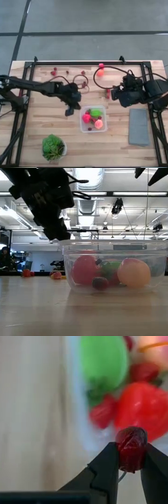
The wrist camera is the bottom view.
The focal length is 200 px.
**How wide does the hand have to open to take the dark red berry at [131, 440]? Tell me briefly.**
Width-wise, the dark red berry at [131, 440] comes in at 1.4 cm.

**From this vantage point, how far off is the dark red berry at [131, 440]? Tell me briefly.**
Along the camera's viewing axis, the dark red berry at [131, 440] is 9.5 cm out.

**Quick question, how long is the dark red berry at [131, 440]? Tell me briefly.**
Tip to tip, the dark red berry at [131, 440] measures about 2.2 cm.

